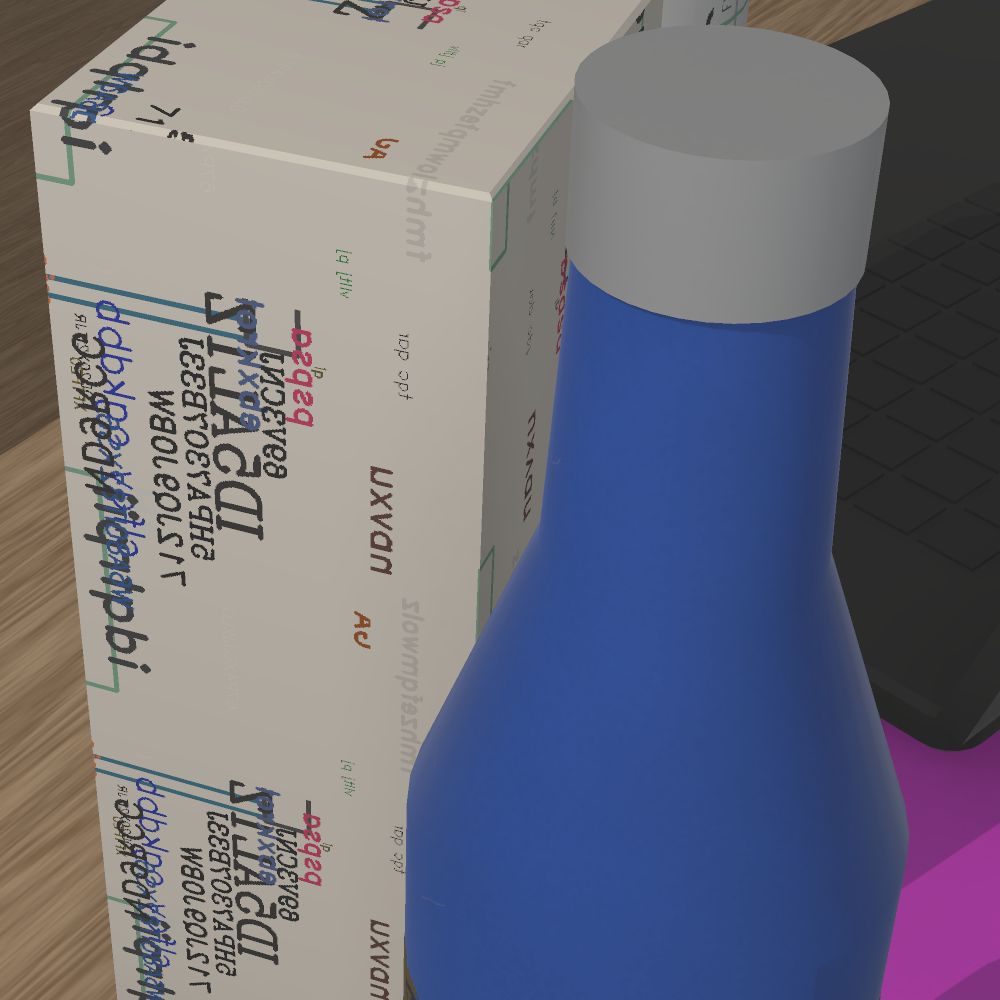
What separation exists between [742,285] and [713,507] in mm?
25

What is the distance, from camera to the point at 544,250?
0.298m

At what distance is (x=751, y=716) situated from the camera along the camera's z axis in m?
0.231

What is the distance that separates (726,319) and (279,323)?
0.326 ft

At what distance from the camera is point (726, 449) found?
0.215 metres

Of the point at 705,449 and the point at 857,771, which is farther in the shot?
the point at 857,771

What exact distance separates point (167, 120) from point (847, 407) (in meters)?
0.313

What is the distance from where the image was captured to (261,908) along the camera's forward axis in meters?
0.359

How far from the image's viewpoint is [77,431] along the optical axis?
1.032ft

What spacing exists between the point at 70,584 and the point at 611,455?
0.319 meters

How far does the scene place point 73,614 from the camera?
19.99 inches

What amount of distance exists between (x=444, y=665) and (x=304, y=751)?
0.108ft

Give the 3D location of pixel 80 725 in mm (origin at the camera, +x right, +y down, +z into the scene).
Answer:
(-91, 49, 477)

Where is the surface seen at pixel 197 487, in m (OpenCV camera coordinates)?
(-0.043, -0.002, 0.313)

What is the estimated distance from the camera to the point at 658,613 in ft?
0.743

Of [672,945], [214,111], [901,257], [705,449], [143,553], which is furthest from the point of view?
[901,257]

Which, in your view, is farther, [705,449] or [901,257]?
[901,257]

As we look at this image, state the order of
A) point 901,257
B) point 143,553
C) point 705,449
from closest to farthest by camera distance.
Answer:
point 705,449 → point 143,553 → point 901,257

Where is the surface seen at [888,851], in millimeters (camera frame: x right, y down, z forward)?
(44, 40, 251)

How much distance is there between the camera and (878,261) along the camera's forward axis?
630 millimetres

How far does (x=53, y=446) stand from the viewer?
563 millimetres

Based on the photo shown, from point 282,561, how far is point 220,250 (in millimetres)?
50
